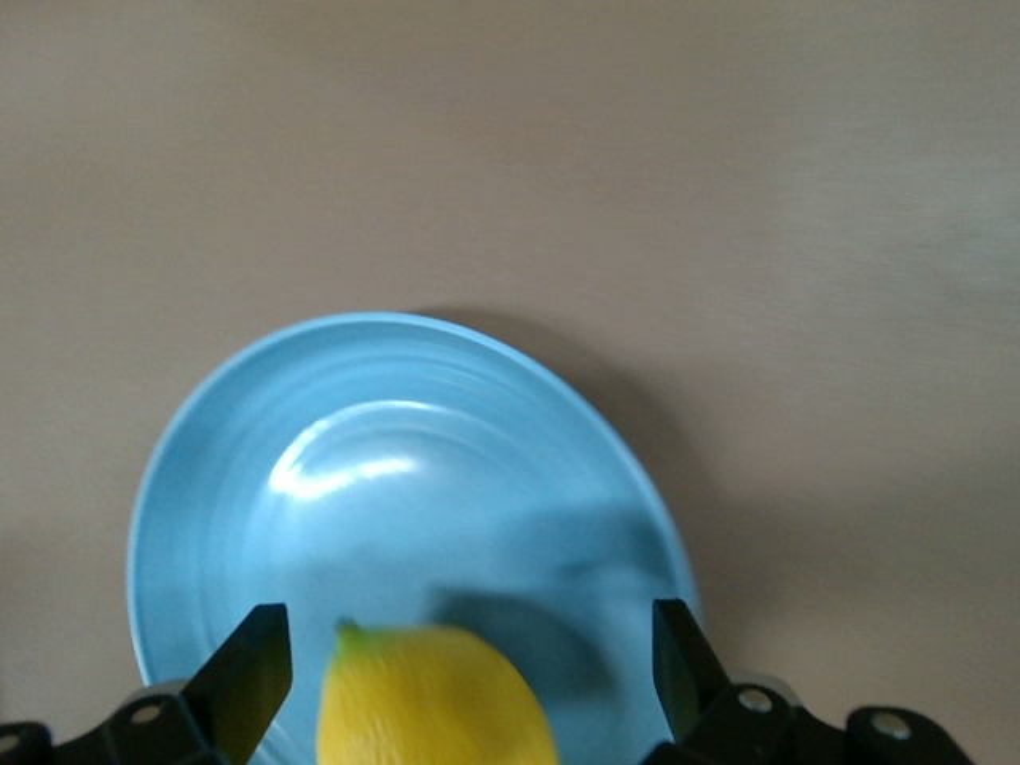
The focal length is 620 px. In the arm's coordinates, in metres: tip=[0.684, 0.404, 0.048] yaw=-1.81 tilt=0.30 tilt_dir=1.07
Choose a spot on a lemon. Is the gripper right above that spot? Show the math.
Lemon: at (416, 694)
Spot straight below the gripper: (515, 560)
Gap right in the image ≈ -0.011 m
Gap up in the image ≈ -0.019 m
Image right, in the arm's axes = (cos(yaw), sin(yaw)) = (cos(-1.81), sin(-1.81)) = (-0.237, -0.972)
Image up, in the arm's axes = (-sin(yaw), cos(yaw)) = (0.972, -0.237)
Move = gap right · image right + gap up · image up = -0.011 · (-0.237, -0.972) + (-0.019) · (0.972, -0.237) = (-0.016, 0.015) m
Target = tip + move = (0.684, 0.404) + (-0.016, 0.015) = (0.668, 0.419) m
Distance to move = √((-0.016)² + 0.015²) = 0.022 m
Lined up (within 0.02 m)? 0.022 ≥ 0.02, so no
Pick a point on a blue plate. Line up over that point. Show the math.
Blue plate: at (376, 469)
Spot straight below the gripper: (515, 560)
Gap right in the image ≈ -0.050 m
Gap up in the image ≈ 0.028 m
Image right, in the arm's axes = (cos(yaw), sin(yaw)) = (cos(-1.81), sin(-1.81)) = (-0.237, -0.972)
Image up, in the arm's axes = (-sin(yaw), cos(yaw)) = (0.972, -0.237)
Move = gap right · image right + gap up · image up = -0.050 · (-0.237, -0.972) + 0.028 · (0.972, -0.237) = (0.039, 0.042) m
Target = tip + move = (0.684, 0.404) + (0.039, 0.042) = (0.723, 0.446) m
Distance to move = √(0.039² + 0.042²) = 0.057 m
Lined up already (within 0.02 m)? 0.057 ≥ 0.02, so no
